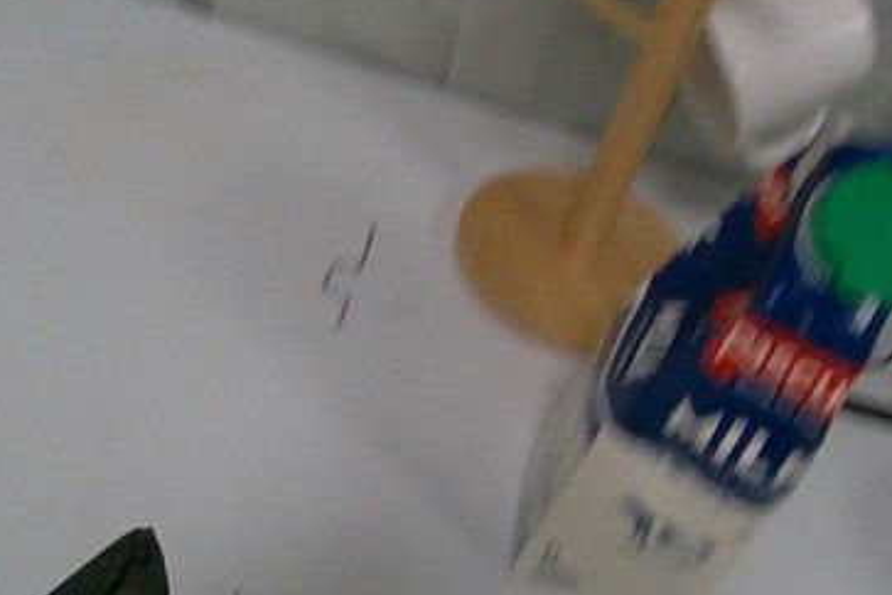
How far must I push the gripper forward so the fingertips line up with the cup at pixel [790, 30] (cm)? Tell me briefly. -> It's 33.2 cm.
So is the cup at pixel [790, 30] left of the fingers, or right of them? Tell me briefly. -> Going by the photo, right.
